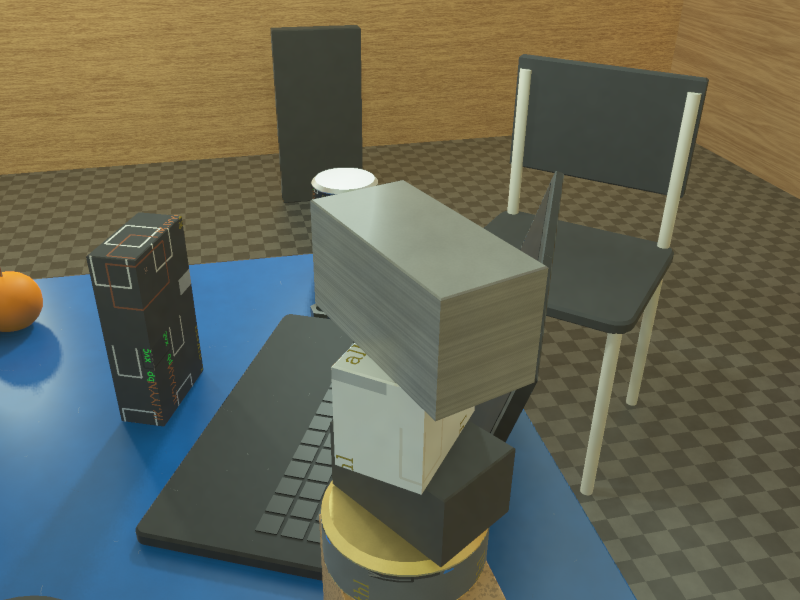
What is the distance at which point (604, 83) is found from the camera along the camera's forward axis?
170.3 cm

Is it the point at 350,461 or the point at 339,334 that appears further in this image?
the point at 339,334

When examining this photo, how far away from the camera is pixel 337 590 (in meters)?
0.391

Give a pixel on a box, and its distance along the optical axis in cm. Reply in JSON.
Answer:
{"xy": [147, 316], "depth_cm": 59.8}

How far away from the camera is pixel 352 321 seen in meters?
0.327

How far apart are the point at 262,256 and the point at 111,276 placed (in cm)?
218.0

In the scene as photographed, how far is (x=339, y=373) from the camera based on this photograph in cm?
31.6

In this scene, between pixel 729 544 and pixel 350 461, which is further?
pixel 729 544

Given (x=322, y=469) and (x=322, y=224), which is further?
(x=322, y=469)

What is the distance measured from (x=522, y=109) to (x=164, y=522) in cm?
148.2

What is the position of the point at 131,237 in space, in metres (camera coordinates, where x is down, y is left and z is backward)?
(-0.049, 0.211, -0.603)

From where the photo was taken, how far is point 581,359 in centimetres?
220.0

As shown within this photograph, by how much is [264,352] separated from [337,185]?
0.213 metres

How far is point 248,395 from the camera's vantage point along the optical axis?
668 mm

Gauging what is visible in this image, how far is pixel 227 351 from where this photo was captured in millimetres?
748

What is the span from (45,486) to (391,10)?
3.265m

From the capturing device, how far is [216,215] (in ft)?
9.984

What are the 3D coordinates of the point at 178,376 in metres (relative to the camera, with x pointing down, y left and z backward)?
(0.067, 0.193, -0.666)
